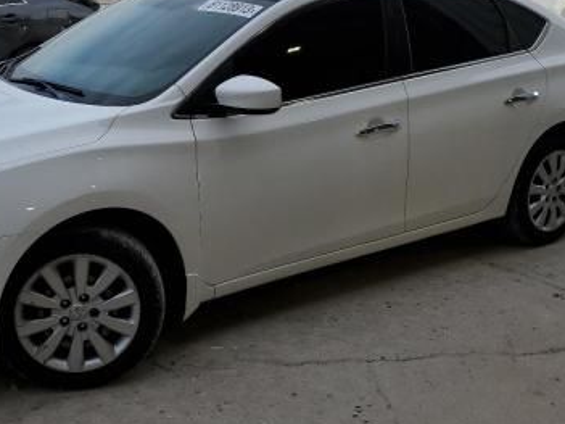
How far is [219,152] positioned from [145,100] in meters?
0.37

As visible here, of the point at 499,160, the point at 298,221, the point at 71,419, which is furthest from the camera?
the point at 499,160

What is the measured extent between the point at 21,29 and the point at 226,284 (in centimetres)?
567

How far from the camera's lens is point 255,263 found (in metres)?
3.87

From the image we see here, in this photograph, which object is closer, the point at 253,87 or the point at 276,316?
the point at 253,87

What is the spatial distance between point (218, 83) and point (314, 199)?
70 cm

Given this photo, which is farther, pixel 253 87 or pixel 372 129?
pixel 372 129

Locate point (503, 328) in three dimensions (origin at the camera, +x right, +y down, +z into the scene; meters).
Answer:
(1.00, 0.52, 4.18)

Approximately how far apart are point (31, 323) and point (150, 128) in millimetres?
883

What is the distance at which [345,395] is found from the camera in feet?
11.6

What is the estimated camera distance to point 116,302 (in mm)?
3404

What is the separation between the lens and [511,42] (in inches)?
191

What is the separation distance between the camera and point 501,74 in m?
4.71

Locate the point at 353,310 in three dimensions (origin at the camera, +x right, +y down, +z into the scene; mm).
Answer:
(335, 467, 4322)

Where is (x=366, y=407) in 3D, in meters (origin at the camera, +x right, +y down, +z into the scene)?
(0.31, 0.74, 3.45)

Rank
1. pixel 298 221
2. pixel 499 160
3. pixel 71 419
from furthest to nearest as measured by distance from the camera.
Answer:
1. pixel 499 160
2. pixel 298 221
3. pixel 71 419

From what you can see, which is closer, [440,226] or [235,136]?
[235,136]

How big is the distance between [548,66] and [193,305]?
2.47 metres

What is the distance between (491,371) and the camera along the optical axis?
377 centimetres

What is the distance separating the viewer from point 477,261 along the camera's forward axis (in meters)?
5.00

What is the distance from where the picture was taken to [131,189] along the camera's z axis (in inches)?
132

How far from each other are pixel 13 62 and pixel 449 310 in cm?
256

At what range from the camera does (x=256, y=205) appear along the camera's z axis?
3.79m
